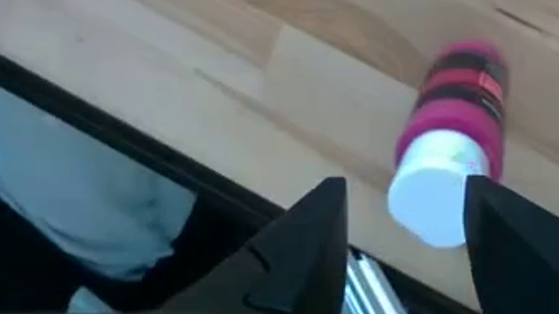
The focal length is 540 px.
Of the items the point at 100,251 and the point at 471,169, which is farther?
the point at 100,251

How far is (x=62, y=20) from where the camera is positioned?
0.295 meters

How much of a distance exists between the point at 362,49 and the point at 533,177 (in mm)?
96

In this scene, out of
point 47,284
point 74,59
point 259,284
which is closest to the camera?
point 259,284

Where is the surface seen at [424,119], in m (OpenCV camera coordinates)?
(0.045, -0.011, 0.163)

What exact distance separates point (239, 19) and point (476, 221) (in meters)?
0.183

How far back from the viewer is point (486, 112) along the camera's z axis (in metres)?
0.163

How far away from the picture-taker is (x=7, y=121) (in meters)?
0.502

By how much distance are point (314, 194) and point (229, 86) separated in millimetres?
184

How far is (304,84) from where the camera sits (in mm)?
256

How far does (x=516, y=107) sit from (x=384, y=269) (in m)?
0.117

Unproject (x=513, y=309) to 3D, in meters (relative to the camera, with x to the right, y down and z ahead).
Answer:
(0.035, 0.023, 0.080)

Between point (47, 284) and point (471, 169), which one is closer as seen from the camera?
point (471, 169)

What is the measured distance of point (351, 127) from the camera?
0.848 feet

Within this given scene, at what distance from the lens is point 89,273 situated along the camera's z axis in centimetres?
59.8

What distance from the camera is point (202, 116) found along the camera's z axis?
0.290 m

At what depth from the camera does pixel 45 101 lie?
1.075ft
